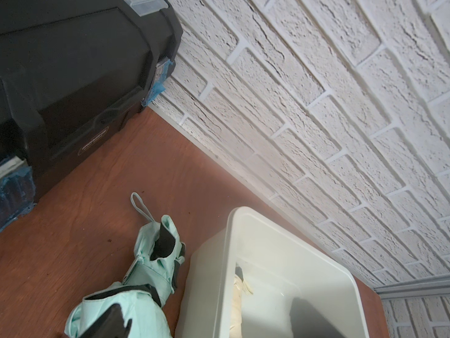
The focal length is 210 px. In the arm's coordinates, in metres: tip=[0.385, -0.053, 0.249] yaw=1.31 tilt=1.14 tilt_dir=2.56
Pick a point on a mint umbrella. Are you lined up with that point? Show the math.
Mint umbrella: pixel (144, 314)
Where the gripper would land if lowered straight down: (101, 324)
Gap right in the image ≈ 0.023 m
Gap up in the image ≈ 0.006 m
Image right, in the arm's axes = (cos(yaw), sin(yaw)) = (cos(1.31), sin(1.31)) = (0.258, 0.966)
Image up, in the arm's axes = (-sin(yaw), cos(yaw)) = (-0.966, 0.258)
Move = gap right · image right + gap up · image up = 0.023 · (0.258, 0.966) + 0.006 · (-0.966, 0.258) = (0.000, 0.024) m
Goal = tip + move = (0.385, -0.053) + (0.000, 0.024) = (0.385, -0.029) m
Length of the move = √(0.000² + 0.024²) = 0.024 m
Lined up (within 0.02 m)? 0.024 ≥ 0.02, so no
